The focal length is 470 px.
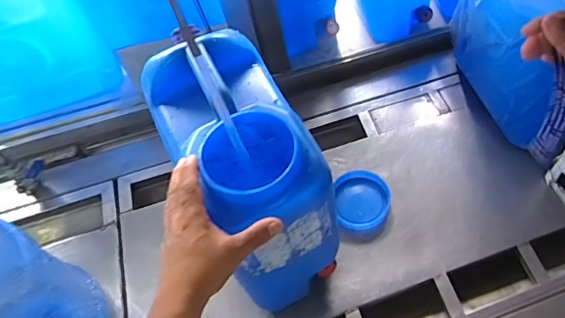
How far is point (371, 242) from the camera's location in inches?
34.10

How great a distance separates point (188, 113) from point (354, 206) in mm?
394

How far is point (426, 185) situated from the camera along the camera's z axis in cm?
90.2

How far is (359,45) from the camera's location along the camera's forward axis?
1.17 m

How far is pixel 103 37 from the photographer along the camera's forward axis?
3.239 ft

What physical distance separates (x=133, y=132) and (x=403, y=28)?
2.153 ft

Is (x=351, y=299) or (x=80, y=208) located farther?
(x=80, y=208)

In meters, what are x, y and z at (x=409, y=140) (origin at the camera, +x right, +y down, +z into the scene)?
(0.271, -0.039, 0.966)

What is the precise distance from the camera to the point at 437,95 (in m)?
1.01

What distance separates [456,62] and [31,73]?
895 mm

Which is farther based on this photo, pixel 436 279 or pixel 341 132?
pixel 341 132

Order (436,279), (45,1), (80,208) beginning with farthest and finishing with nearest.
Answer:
1. (80,208)
2. (45,1)
3. (436,279)

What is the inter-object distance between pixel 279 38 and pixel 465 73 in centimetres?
41.5

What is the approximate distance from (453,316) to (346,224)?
24.6 centimetres

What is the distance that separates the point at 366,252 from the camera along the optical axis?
85.7cm

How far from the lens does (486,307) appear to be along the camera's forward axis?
2.572ft

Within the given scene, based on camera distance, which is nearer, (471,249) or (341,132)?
(471,249)

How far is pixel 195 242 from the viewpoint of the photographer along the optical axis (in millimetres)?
487

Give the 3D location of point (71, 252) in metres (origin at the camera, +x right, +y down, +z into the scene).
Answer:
(-0.382, 0.172, 0.961)

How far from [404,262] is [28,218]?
2.445 ft

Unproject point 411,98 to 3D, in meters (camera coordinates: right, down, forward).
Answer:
(0.293, -0.135, 1.021)

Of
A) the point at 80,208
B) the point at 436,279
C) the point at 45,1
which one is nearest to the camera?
the point at 436,279

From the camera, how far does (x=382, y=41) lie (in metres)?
1.11
